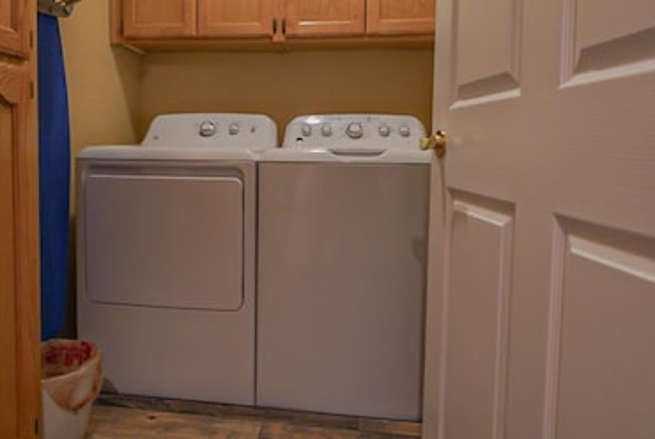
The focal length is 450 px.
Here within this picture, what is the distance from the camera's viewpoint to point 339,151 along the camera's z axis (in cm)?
157

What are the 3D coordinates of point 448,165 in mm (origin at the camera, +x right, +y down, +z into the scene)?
(262, -128, 1035)

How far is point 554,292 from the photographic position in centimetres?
68

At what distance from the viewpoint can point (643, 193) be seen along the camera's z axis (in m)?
0.52

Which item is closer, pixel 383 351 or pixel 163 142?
pixel 383 351

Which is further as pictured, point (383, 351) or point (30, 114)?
point (383, 351)

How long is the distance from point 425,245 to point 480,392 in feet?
2.27

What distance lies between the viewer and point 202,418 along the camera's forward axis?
5.19 feet

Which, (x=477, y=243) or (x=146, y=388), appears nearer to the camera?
(x=477, y=243)

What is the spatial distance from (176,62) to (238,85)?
13.9 inches

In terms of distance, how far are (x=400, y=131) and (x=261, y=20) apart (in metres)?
0.79

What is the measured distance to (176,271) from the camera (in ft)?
5.21

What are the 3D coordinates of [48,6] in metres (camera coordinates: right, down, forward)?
(-0.85, -0.64, 1.21)

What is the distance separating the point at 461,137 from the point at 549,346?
0.44 meters

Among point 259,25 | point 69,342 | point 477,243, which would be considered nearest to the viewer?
point 477,243

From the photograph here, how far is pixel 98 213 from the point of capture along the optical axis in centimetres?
156

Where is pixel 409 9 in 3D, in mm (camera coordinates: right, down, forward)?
(338, -899, 1871)

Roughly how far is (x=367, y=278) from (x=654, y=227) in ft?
3.64

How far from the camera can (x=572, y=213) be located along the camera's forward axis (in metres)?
0.63

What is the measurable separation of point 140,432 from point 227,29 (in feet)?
5.19

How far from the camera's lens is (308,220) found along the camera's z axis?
1564 millimetres

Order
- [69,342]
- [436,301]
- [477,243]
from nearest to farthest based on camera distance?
[477,243] → [436,301] → [69,342]

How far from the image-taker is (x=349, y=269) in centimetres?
158
